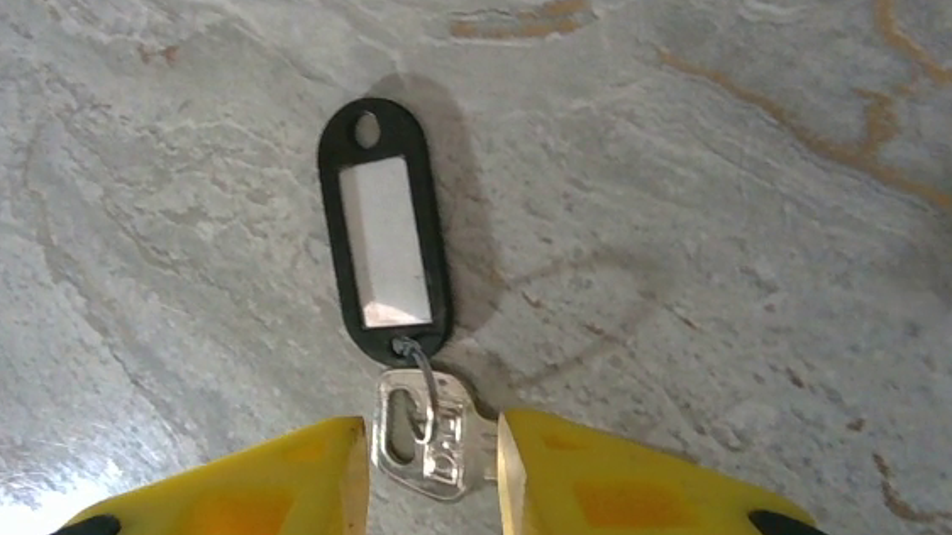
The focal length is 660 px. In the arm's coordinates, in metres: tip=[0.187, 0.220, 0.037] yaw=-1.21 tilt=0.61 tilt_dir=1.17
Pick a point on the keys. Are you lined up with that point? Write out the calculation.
Keys: pixel (385, 232)
Spot straight below the gripper: (493, 394)
Offset right in the image ≈ -0.019 m
Offset up in the image ≈ 0.028 m
Image right, in the arm's axes = (cos(yaw), sin(yaw)) = (cos(-1.21), sin(-1.21)) = (0.353, -0.936)
Image up, in the arm's axes = (-sin(yaw), cos(yaw)) = (0.936, 0.353)
Move = offset right × image right + offset up × image up = -0.019 × (0.353, -0.936) + 0.028 × (0.936, 0.353) = (0.020, 0.028) m
New position = tip + move = (0.187, 0.220) + (0.020, 0.028) = (0.207, 0.248) m
Length of the move = √(0.020² + 0.028²) = 0.034 m
Lined up (within 0.02 m)? 0.034 ≥ 0.02, so no
